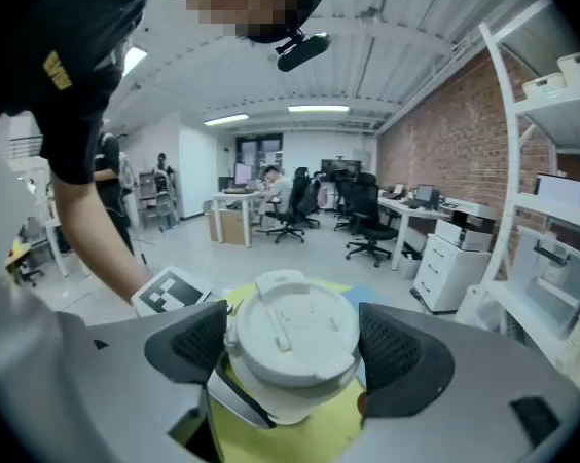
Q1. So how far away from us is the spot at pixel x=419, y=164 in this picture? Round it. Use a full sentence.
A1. Judging by eye, the spot at pixel x=419, y=164 is 2.0 meters from the camera.

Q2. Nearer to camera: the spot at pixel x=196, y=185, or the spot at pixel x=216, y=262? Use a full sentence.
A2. Comparing the spot at pixel x=196, y=185 with the spot at pixel x=216, y=262, the nearer to the camera is the spot at pixel x=216, y=262.

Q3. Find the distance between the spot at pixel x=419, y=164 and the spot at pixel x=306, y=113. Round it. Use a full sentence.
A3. As the crow flies, the spot at pixel x=419, y=164 to the spot at pixel x=306, y=113 is 3.0 meters.

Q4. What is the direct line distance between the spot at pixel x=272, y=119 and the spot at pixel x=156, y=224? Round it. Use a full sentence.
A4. The spot at pixel x=156, y=224 lies at a distance from the spot at pixel x=272, y=119 of about 4.1 meters.

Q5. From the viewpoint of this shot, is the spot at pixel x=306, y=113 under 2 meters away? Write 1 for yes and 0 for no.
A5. 0

